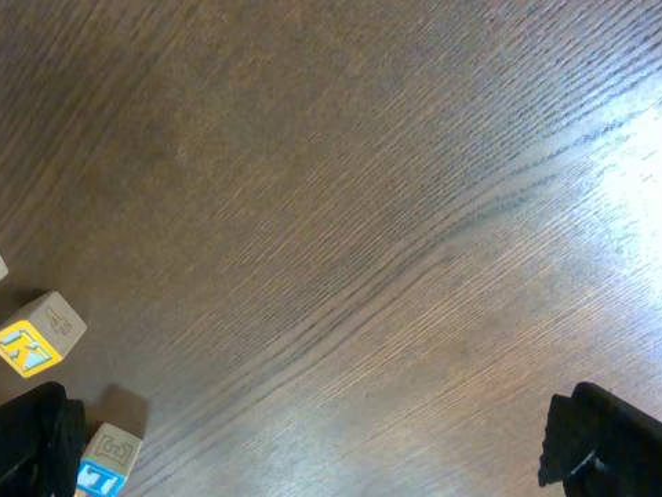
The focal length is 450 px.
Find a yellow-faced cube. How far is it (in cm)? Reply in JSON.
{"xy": [36, 338], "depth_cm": 23.4}
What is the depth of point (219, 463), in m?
0.31
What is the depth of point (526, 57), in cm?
19.3
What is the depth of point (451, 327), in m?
0.26
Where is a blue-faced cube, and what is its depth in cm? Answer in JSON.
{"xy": [112, 449], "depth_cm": 28.8}
